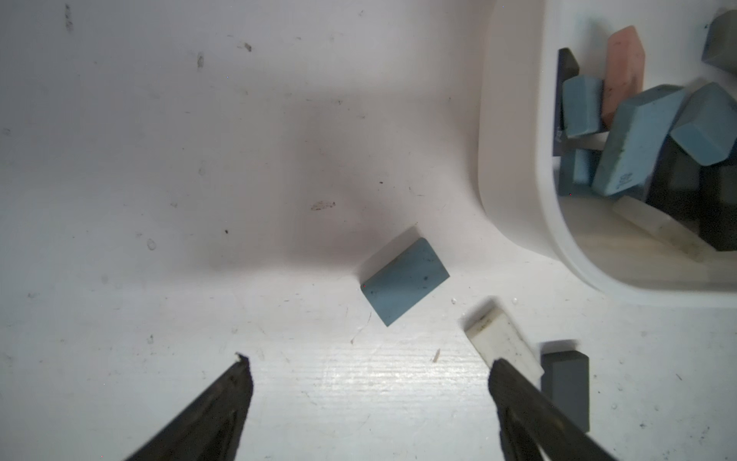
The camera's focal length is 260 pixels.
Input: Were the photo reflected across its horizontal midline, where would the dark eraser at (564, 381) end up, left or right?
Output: Right.
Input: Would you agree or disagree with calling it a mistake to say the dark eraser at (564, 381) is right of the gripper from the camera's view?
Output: Disagree.
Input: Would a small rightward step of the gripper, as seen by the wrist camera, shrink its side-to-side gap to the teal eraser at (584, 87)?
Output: Yes.
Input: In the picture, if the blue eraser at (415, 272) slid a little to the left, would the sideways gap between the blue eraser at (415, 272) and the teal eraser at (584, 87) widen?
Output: Yes.
